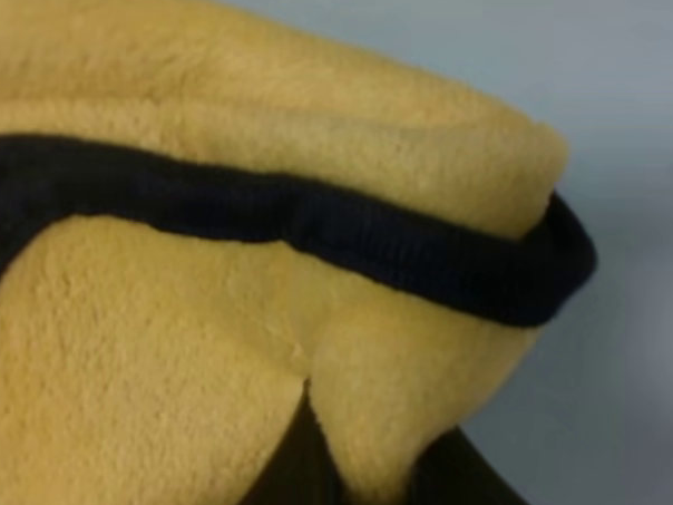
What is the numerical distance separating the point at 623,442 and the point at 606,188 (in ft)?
0.28

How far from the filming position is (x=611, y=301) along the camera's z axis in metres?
0.20

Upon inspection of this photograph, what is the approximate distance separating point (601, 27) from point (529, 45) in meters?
0.02

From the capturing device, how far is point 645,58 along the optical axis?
18.6 cm

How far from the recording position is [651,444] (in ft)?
0.73

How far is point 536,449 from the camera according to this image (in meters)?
0.21

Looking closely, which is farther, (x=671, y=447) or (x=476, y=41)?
(x=671, y=447)

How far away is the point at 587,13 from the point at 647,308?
0.294 ft

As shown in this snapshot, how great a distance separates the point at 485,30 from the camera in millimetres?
171

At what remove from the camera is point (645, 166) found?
0.19 meters

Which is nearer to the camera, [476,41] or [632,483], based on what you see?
[476,41]

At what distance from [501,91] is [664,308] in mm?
89

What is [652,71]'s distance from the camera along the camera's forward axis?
18.7cm

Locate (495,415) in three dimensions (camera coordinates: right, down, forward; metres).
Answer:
(0.047, 0.048, 0.201)

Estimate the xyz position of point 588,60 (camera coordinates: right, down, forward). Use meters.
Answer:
(0.067, -0.051, 0.181)

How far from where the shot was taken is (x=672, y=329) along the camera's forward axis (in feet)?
0.70

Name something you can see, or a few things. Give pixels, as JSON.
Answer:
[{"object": "yellow towel", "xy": [173, 353]}]
